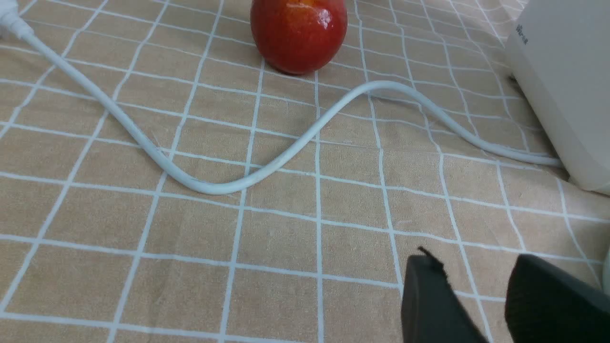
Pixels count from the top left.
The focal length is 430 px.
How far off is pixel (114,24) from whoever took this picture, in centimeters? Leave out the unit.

34.0

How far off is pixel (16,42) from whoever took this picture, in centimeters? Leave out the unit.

29.2

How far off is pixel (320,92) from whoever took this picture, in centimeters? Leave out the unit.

36.4

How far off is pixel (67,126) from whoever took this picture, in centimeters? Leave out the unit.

25.4

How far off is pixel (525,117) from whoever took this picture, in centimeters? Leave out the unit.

43.9

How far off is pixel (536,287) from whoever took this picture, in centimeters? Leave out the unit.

10.1

